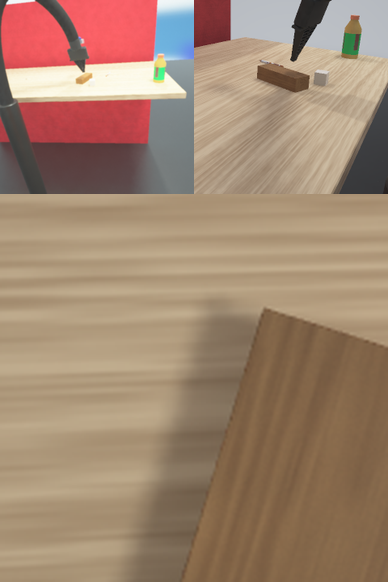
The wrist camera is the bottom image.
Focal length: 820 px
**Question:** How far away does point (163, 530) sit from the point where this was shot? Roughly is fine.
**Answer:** I'd estimate 21 cm.

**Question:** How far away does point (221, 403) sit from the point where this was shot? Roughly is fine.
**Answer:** I'd estimate 21 cm.

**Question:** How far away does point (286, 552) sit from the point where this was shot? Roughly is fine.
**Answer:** I'd estimate 18 cm.

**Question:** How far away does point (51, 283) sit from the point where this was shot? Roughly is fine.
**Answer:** I'd estimate 22 cm.

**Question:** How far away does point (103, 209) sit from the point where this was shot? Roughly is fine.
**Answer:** I'd estimate 22 cm.

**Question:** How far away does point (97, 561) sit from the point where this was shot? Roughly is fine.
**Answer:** I'd estimate 21 cm.

